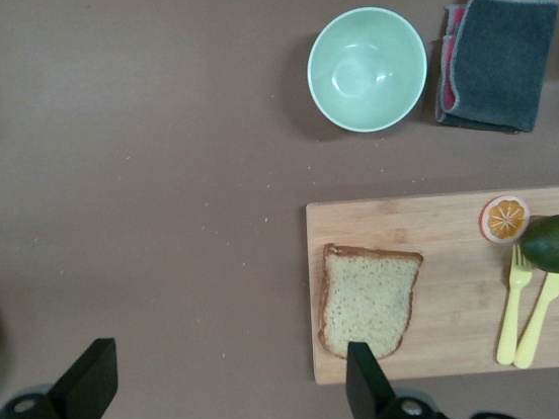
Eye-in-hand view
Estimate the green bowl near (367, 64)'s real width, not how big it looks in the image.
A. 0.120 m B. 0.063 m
A
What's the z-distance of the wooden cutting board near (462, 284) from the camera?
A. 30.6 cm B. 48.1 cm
B
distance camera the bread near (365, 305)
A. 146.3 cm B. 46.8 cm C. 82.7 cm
B
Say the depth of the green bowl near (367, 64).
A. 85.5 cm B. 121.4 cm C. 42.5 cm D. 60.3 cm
C
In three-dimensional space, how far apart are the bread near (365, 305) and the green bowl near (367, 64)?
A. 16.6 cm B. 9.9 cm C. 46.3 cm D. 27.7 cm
D
